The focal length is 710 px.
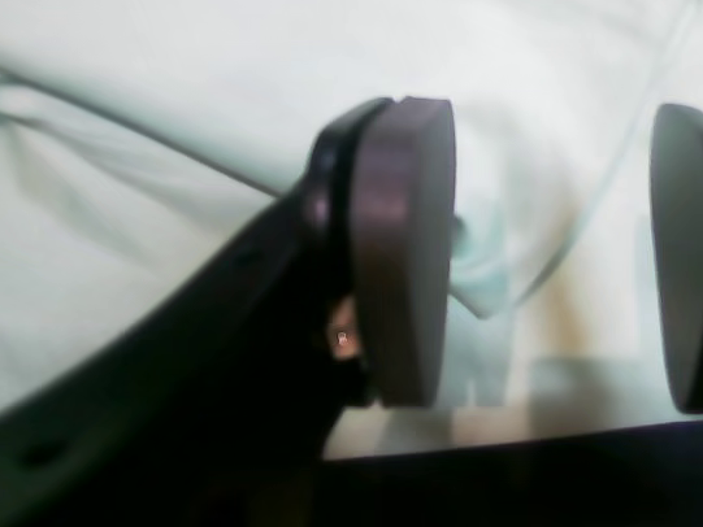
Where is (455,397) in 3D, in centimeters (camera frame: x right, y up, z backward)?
(2.8, -3.5, -19.0)

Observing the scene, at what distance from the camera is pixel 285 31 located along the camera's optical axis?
0.188 metres

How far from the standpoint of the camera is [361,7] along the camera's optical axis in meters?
0.183

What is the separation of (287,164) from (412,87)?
0.037m

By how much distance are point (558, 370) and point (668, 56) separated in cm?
8.6

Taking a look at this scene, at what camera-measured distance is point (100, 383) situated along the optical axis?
0.232ft

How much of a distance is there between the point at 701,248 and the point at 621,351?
0.101 metres

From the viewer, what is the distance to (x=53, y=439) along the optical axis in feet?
0.213

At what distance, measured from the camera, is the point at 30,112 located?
0.683 ft

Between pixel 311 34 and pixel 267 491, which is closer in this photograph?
pixel 267 491

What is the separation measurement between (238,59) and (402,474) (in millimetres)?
117

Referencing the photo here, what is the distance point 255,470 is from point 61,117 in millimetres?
153

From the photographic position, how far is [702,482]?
17.5 centimetres

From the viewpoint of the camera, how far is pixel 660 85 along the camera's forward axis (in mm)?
165

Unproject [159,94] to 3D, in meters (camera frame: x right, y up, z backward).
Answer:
(-0.047, 0.044, -0.199)

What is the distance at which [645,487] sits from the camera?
180 millimetres

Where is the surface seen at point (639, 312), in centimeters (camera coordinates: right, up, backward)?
(7.3, -1.3, -17.3)

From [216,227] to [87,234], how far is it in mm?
35

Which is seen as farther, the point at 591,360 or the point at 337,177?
the point at 591,360

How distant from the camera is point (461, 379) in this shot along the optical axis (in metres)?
0.189
